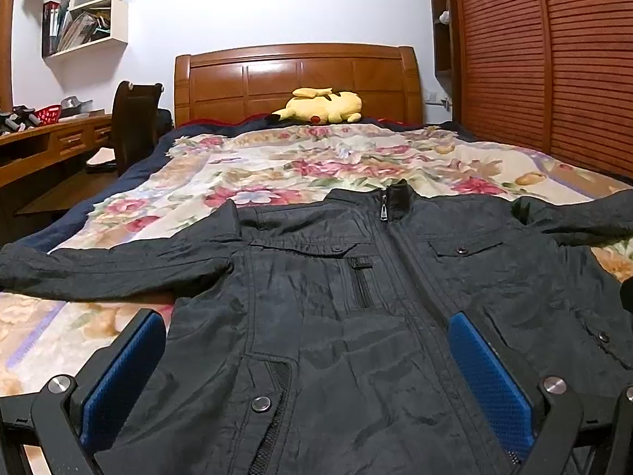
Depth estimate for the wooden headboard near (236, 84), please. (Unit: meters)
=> That's 1.698 m.
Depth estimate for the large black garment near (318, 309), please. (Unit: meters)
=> That's 0.300 m.
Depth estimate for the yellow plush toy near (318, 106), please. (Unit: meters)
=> That's 1.582 m.
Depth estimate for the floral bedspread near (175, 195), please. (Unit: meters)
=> That's 0.746 m.
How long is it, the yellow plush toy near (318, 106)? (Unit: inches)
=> It comes to about 14.4 in.
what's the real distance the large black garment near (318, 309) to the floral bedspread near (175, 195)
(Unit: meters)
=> It comes to 0.563 m.
